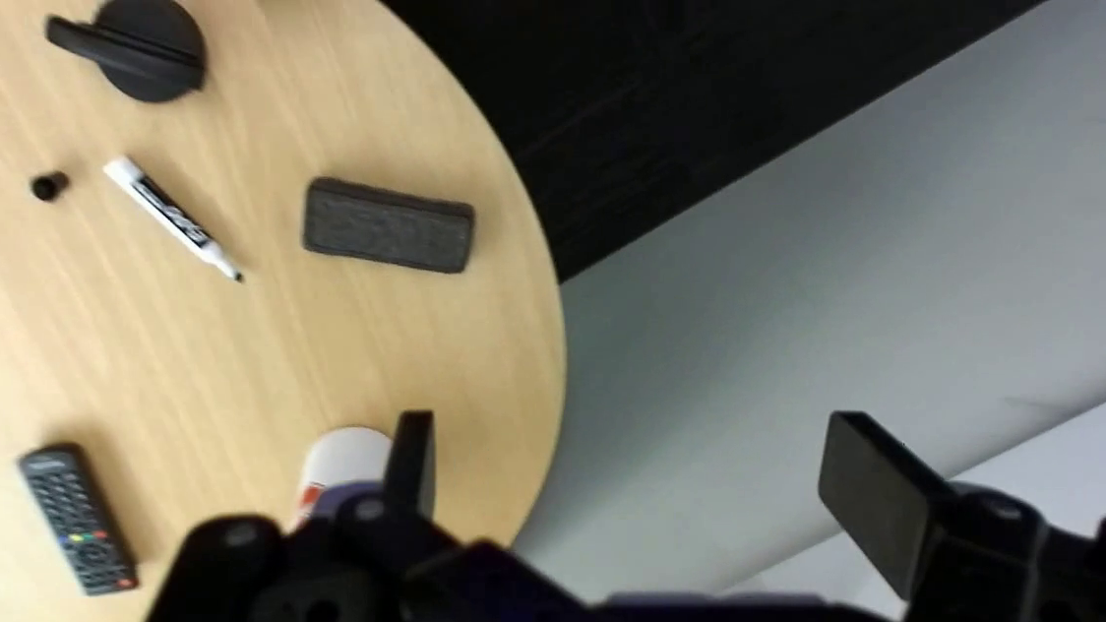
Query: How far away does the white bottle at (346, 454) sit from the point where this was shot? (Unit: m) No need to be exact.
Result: 0.61 m
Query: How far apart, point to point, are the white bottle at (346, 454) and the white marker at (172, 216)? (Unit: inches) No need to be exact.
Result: 9 in
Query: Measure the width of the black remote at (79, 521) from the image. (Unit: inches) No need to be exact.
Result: 2 in
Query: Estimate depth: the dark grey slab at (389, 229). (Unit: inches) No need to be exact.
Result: 21 in
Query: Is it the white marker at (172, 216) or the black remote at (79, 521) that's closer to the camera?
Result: the white marker
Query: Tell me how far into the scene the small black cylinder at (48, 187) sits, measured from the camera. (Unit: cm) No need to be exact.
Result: 51 cm
